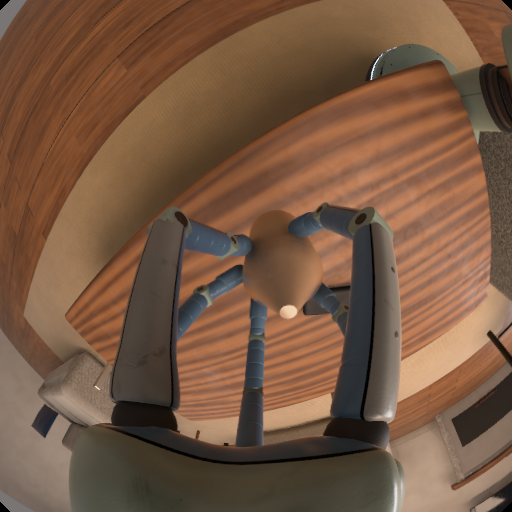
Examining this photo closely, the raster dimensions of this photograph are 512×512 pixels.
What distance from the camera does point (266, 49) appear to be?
513 millimetres

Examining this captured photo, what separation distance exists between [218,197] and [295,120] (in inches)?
7.00

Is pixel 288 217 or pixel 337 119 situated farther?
pixel 337 119

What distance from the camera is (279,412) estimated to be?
1.428 metres

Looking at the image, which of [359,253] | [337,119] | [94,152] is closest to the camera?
[359,253]

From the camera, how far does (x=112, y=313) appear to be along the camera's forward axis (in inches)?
18.79

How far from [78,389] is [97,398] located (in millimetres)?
178

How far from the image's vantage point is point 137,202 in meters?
0.782

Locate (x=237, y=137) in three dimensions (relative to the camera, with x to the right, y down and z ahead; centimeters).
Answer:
(-6.5, -41.4, 66.8)

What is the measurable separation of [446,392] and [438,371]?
0.981m

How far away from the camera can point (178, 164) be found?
71.5 cm

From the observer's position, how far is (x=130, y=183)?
748mm

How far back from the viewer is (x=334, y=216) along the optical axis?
98 millimetres

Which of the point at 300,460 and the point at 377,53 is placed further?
the point at 377,53

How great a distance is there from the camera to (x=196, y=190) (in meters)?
0.338

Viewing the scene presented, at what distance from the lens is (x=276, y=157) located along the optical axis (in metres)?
0.309

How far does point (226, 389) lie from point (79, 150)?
3.929ft

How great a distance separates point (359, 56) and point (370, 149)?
2.099 feet

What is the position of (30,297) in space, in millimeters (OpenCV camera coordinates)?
(-2088, 384, 1158)

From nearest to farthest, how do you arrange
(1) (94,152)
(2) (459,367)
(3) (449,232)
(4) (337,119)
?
(4) (337,119) → (3) (449,232) → (1) (94,152) → (2) (459,367)

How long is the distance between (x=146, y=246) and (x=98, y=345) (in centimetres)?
77.7

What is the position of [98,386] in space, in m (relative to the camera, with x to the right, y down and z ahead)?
(-0.927, 0.768, 0.851)

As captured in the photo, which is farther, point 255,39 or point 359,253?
point 255,39
